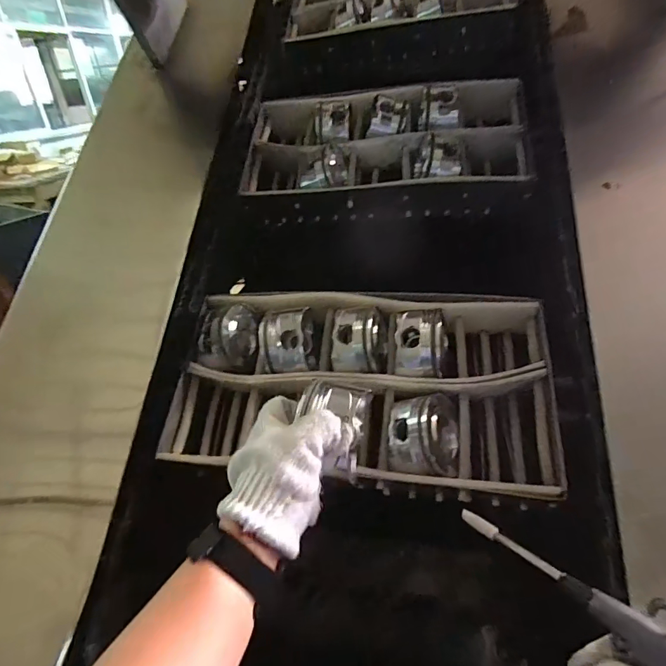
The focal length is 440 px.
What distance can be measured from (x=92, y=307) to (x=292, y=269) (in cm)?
30.2

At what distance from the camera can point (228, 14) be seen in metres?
0.697

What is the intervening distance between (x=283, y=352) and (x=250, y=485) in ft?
0.706

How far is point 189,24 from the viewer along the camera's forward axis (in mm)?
699

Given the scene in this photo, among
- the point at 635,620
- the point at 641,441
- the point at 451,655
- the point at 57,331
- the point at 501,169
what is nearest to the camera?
the point at 635,620

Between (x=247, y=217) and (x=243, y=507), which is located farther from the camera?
(x=247, y=217)

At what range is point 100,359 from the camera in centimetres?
63.0

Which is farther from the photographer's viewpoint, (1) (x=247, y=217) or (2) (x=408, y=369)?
(1) (x=247, y=217)

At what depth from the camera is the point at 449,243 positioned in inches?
26.00

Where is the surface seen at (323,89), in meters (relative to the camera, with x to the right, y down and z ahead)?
(-0.019, -0.502, 0.905)

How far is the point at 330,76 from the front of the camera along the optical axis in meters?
0.892

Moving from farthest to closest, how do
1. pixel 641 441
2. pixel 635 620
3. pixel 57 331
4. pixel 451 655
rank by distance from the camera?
1. pixel 451 655
2. pixel 57 331
3. pixel 641 441
4. pixel 635 620

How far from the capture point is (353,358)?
50.0 cm

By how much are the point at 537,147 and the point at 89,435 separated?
74.1 centimetres

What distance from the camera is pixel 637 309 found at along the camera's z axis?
450mm

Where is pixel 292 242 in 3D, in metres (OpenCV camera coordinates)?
(-0.065, -0.147, 0.712)

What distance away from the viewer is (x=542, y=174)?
0.571m

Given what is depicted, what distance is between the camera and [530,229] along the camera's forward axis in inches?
23.12

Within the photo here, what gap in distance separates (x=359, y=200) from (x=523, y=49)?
1.453 feet

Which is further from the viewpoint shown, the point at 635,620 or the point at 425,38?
the point at 425,38

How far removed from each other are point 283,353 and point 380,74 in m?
0.664

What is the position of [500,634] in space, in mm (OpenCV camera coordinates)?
(278, 500, 727)

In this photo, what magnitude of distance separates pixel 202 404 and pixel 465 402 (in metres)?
0.330
